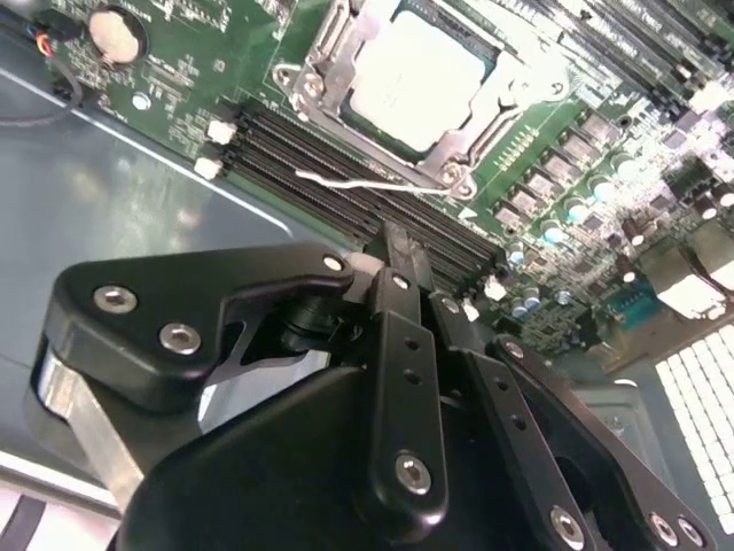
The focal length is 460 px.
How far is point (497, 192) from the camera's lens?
0.212m

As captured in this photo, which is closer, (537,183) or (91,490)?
(91,490)

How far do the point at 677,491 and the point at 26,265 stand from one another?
25.9 cm

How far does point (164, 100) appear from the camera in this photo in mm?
206

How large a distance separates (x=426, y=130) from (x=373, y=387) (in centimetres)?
13.9

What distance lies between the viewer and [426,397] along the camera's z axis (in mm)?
78

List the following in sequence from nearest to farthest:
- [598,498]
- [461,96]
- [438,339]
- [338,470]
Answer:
[338,470]
[598,498]
[438,339]
[461,96]

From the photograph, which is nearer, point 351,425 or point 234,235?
point 351,425

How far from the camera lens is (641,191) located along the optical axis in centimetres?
20.1

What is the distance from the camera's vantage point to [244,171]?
221 millimetres

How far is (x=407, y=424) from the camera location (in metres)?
0.070

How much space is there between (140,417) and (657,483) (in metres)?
0.096

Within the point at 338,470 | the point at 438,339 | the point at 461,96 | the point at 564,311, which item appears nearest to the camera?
the point at 338,470

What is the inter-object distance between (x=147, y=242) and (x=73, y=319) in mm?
131

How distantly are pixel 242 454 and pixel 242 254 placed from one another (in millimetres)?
45

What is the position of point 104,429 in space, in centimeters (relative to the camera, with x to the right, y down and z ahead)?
(-3.8, 2.3, 6.5)

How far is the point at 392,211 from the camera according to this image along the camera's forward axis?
224 millimetres

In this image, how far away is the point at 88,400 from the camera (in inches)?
2.63

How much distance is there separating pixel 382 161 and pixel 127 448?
0.169m

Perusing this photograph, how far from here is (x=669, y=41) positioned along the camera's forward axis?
161mm

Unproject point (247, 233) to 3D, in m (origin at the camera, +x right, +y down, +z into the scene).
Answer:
(-0.057, -0.019, 0.218)

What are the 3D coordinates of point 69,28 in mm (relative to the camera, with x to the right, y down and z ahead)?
(-122, -101, 185)

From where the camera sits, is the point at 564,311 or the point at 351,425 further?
the point at 564,311
